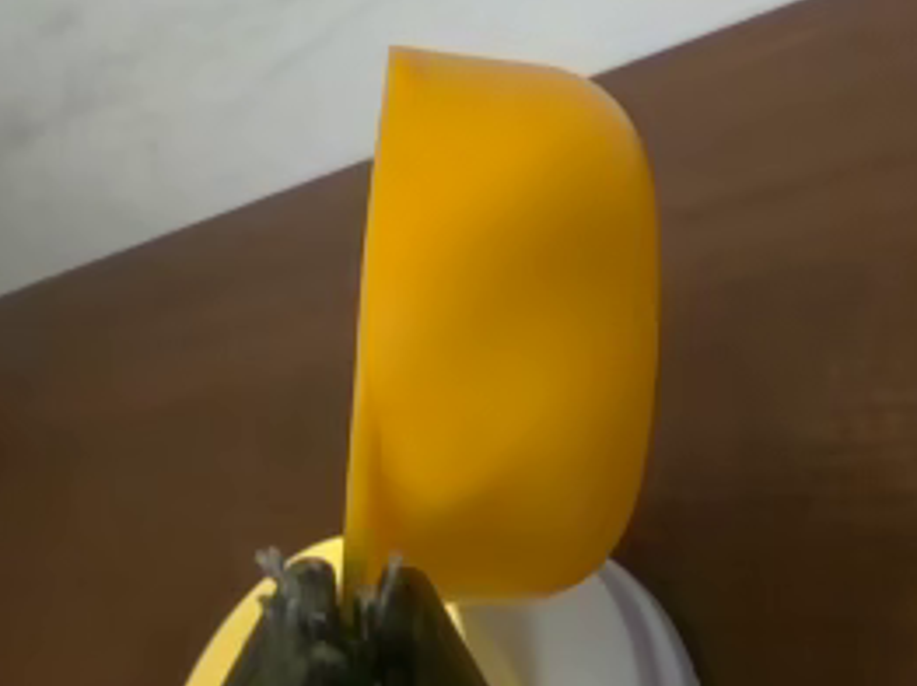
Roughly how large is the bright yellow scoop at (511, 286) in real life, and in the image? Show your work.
Actual span ≈ 5.3 cm
Endpoints: (488, 596), (528, 69)
Span in the image = √((528 - 488)² + (596 - 69)²) = 529 px
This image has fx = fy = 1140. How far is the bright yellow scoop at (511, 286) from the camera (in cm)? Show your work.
Depth = focal length × actual span / span in the image = 1140 × 5.3 / 529 = 11.4 cm
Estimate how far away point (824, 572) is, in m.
0.332
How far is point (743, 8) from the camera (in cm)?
51.5
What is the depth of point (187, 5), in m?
0.620
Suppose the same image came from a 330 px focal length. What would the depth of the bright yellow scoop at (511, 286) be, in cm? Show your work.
Depth = focal length × actual span / span in the image = 330 × 5.3 / 529 = 3.3 cm
